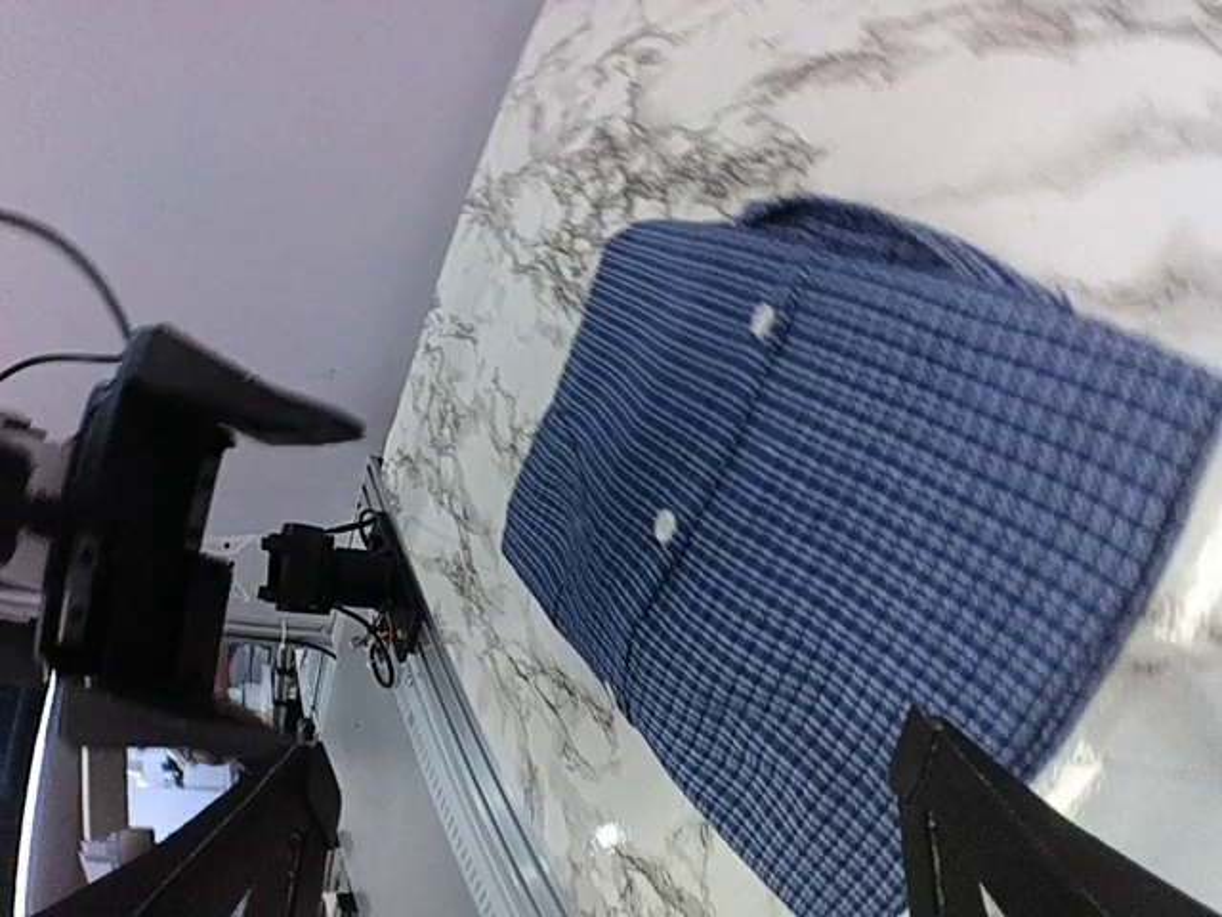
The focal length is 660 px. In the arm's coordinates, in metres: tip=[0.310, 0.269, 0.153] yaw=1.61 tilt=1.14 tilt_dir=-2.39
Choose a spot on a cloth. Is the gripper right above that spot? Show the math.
Cloth: at (842, 482)
Spot straight below the gripper: (952, 703)
Offset right in the picture ~ -0.030 m
Offset up in the picture ~ 0.073 m
Picture right, in the arm's axes = (cos(yaw), sin(yaw)) = (cos(1.61), sin(1.61)) = (-0.039, 0.999)
Picture up, in the arm's axes = (-sin(yaw), cos(yaw)) = (-0.999, -0.039)
Move = offset right * picture right + offset up * picture up = -0.030 * (-0.039, 0.999) + 0.073 * (-0.999, -0.039) = (-0.072, -0.033) m
Goal = tip + move = (0.310, 0.269) + (-0.072, -0.033) = (0.238, 0.236) m
Distance to move = sqrt((-0.072)**2 + (-0.033)**2) = 0.079 m
Lined up (within 0.02 m)? 0.079 >= 0.02, so no
